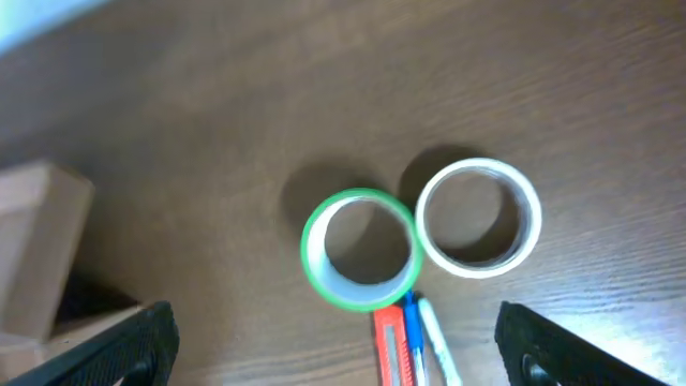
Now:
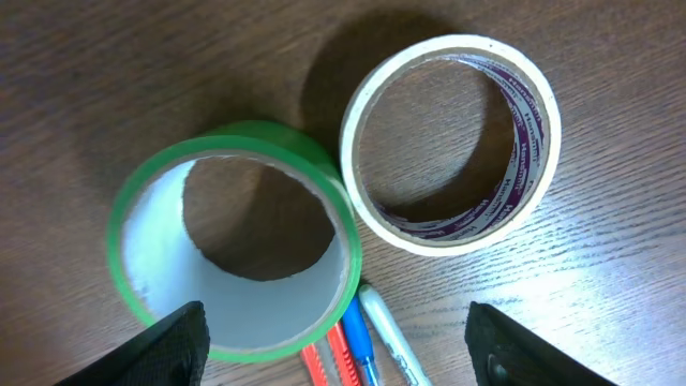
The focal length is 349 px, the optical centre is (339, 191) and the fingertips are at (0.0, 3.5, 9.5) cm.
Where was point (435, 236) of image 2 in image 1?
[468, 265]
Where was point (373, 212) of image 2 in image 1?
[433, 245]
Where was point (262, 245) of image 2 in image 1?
[363, 260]
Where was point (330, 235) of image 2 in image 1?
[405, 260]
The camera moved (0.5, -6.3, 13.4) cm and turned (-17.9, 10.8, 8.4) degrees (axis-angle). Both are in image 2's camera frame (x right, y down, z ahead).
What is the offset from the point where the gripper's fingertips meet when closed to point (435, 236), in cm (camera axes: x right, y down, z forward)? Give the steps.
Match in image 1: (468, 265)
Lens distortion: small
Corrected for the turn = (468, 265) rotated by (17.9, -10.8, -8.4) degrees = (397, 140)
Parallax in y = 140 − 236 = -96 px
Pixels from centre = 140 − 191 = -51 px
Depth = (focal length × move down − pixels from centre × move ahead) / parallax = (349 × (-6.3) − (-51) × 13.4) / (-96) = (-2198.7 − (-683.4)) / (-96) = -1515.3 / (-96) = 15.8 cm
Right of the camera = (x − centre x) × depth / focal length = (435 − 339) × 15.8 / 349 = 4.3 cm
Down from the camera = (y − centre y) × depth / focal length = (236 − 191) × 15.8 / 349 = 2.0 cm
Offset = (right, down, depth) − fingertips = (4.3, 2.0, 15.8) − (0.0, 3.5, 9.5) = (4.3, -1.5, 6.3) cm
Is that point where the fingertips would close? no
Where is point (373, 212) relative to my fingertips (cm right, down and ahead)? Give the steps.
Match in image 1: (433, 245)
Lens distortion: small
Corrected for the turn = (433, 245) rotated by (17.9, -10.8, -8.4) degrees = (364, 126)
Parallax in y = 126 − 212 = -86 px
Pixels from centre = 126 − 191 = -65 px
Depth = (focal length × move down − pixels from centre × move ahead) / parallax = (349 × (-6.3) − (-65) × 13.4) / (-86) = (-2198.7 − (-871)) / (-86) = -1327.7 / (-86) = 15.4 cm
Right of the camera = (x − centre x) × depth / focal length = (373 − 339) × 15.4 / 349 = 1.5 cm
Down from the camera = (y − centre y) × depth / focal length = (212 − 191) × 15.4 / 349 = 0.9 cm
Offset = (right, down, depth) − fingertips = (1.5, 0.9, 15.4) − (0.0, 3.5, 9.5) = (1.5, -2.6, 5.9) cm
Is that point where the fingertips would close? no
